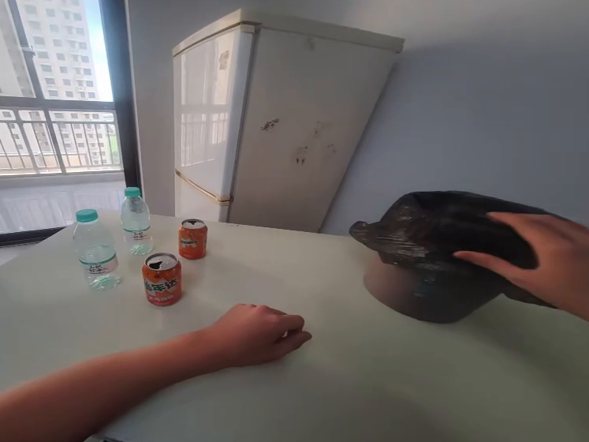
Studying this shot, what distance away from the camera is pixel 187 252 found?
516mm

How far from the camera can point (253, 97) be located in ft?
2.070

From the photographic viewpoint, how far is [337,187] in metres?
1.141

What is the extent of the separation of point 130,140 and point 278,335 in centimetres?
160.2

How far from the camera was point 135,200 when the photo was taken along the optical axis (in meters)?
0.484

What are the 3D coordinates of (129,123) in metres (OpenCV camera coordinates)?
(-0.950, -0.783, 1.195)

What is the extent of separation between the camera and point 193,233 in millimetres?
494

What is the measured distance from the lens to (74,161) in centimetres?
219.0

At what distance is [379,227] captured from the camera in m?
0.528

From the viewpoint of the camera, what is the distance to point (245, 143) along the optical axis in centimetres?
71.3

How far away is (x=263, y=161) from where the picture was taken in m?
0.795

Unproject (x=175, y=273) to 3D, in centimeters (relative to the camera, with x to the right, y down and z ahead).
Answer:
(-18.8, 11.7, 37.0)

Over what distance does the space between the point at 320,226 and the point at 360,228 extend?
74.8 centimetres

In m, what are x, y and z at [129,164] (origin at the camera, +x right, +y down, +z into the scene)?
(-1.076, -0.514, 1.379)

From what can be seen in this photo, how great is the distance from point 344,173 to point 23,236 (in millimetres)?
1728
